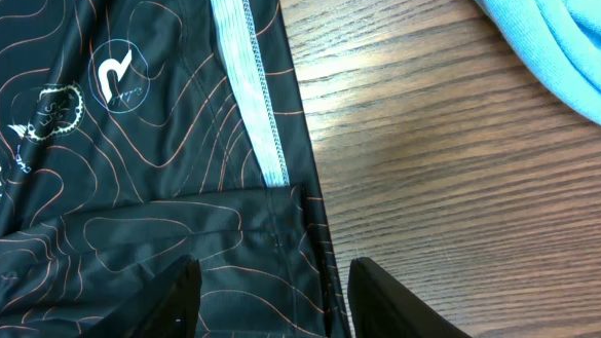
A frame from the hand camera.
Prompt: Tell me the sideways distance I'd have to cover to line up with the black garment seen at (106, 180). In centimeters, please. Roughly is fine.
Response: 11 centimeters left

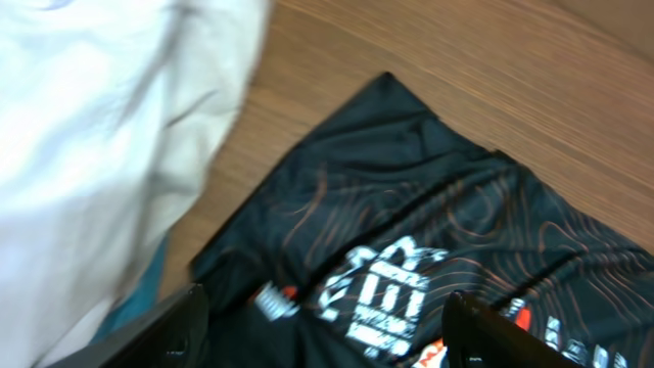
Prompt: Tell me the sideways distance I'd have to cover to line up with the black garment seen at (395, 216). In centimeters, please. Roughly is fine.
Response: 6 centimeters right

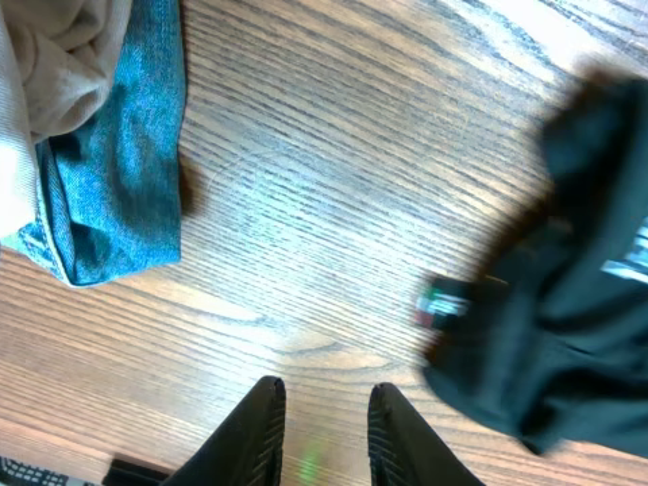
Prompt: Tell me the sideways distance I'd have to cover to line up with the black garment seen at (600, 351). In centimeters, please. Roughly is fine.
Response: 12 centimeters right

